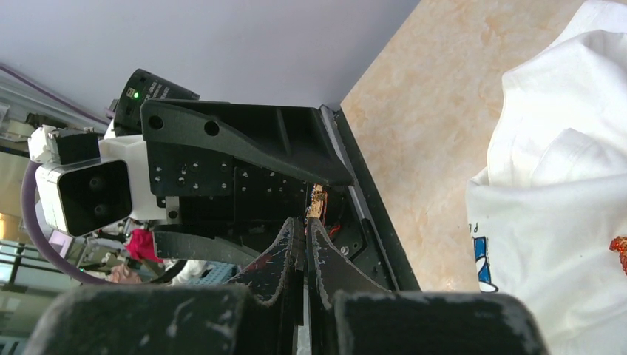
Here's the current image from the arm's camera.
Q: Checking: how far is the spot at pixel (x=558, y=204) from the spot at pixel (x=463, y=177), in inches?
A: 5.8in.
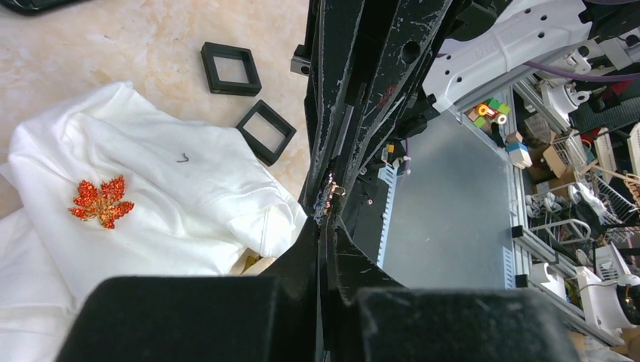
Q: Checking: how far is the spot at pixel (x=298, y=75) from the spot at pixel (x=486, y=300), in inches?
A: 22.0in.
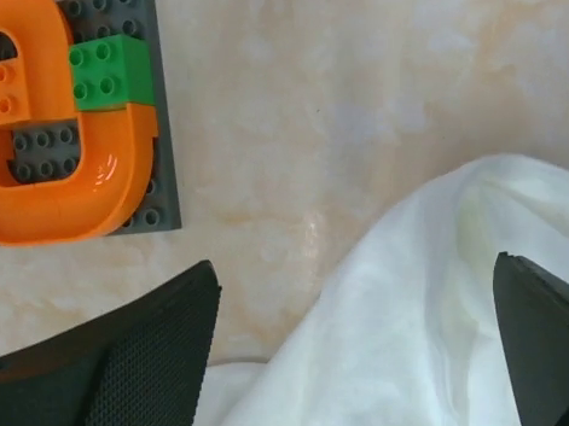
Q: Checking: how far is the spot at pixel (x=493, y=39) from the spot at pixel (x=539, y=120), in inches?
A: 1.6in.
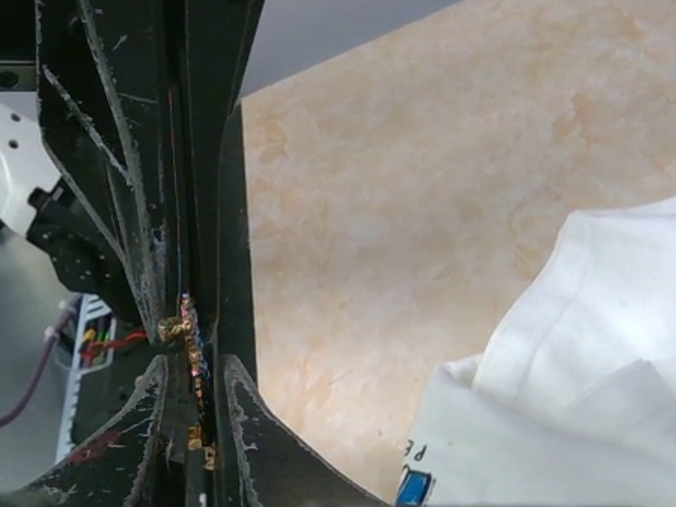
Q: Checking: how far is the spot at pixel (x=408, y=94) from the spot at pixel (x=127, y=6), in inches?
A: 19.0in.
